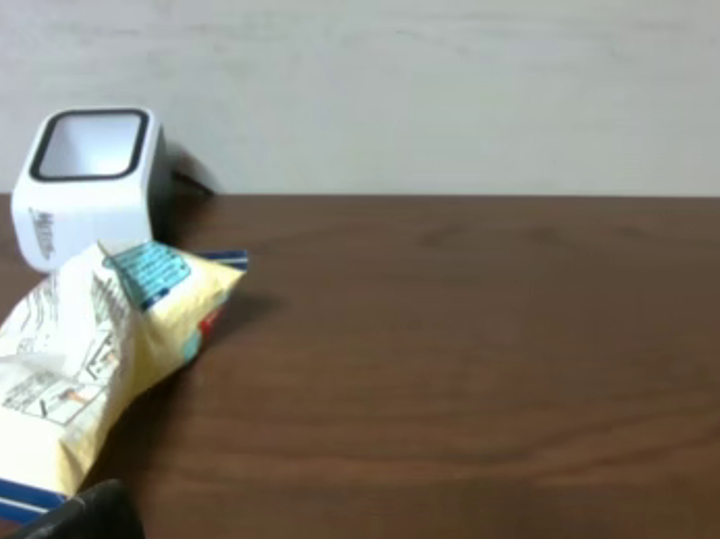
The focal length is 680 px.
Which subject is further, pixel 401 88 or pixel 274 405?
pixel 401 88

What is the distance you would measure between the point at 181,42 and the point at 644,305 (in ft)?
1.365

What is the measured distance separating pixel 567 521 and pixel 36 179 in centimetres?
41.5

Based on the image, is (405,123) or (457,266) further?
(405,123)

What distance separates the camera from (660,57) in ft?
1.760

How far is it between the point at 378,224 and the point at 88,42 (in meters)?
0.272

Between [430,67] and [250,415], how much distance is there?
333mm

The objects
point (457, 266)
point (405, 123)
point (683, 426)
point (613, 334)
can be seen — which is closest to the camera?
point (683, 426)

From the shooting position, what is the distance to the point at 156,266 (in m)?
0.398

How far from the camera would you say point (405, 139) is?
1.950 ft

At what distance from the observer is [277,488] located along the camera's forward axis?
32.1 centimetres

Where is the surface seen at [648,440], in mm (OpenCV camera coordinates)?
(147, 87, 322)

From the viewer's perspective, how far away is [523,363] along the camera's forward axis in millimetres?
387

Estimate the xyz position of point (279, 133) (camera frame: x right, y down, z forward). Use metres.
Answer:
(-0.067, -0.117, 0.604)

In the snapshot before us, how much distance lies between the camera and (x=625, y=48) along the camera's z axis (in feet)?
1.759

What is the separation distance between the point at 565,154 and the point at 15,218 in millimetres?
426

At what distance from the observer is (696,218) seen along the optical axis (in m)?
0.547

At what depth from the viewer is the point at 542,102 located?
565 mm

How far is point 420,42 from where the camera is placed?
1.816ft

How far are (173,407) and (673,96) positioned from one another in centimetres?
46.3

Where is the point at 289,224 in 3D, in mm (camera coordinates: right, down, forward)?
(-55, -36, 574)

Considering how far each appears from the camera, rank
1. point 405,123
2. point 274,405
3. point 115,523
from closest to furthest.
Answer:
point 115,523 < point 274,405 < point 405,123

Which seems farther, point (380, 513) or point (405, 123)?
point (405, 123)
